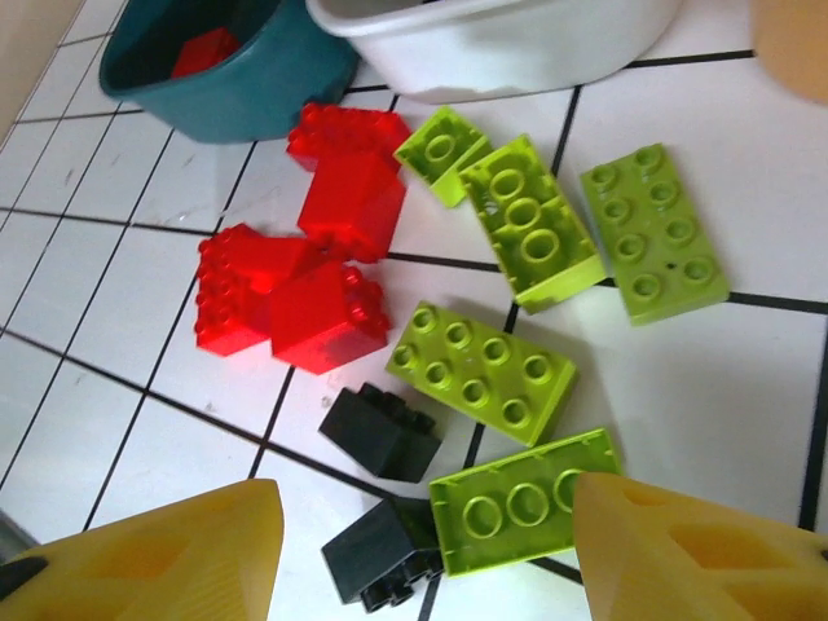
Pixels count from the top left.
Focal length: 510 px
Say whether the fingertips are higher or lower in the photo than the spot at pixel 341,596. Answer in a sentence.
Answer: In the photo, the fingertips appear higher than the spot at pixel 341,596.
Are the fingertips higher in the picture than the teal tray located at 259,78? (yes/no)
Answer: No.
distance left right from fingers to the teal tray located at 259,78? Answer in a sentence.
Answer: To line the gripper up with the teal tray located at 259,78, it needs to move 80 millimetres to the left.
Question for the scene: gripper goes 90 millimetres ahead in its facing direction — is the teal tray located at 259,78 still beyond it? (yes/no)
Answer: Yes.
